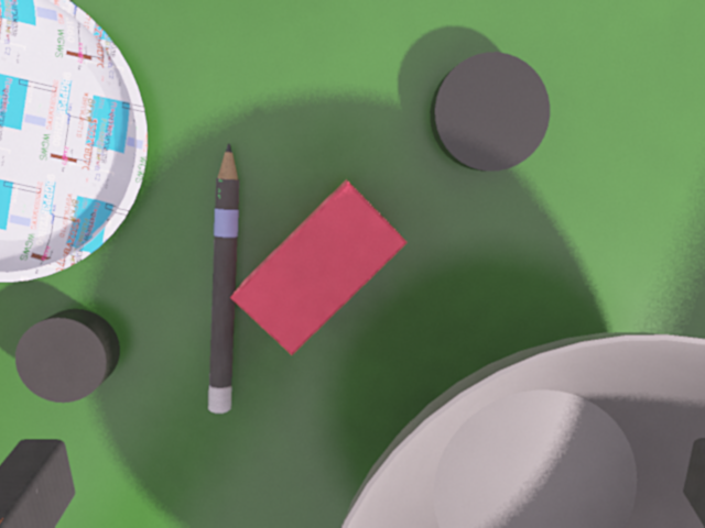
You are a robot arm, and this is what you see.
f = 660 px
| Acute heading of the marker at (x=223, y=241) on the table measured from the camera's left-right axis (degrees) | 86 |
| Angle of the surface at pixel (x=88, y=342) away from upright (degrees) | 90 |
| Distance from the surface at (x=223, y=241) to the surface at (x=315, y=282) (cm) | 7 |
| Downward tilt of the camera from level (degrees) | 81 |
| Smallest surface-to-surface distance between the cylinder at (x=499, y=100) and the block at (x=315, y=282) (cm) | 5 |
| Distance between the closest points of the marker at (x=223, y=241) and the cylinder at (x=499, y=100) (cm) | 11 |
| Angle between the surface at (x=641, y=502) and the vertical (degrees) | 36 |
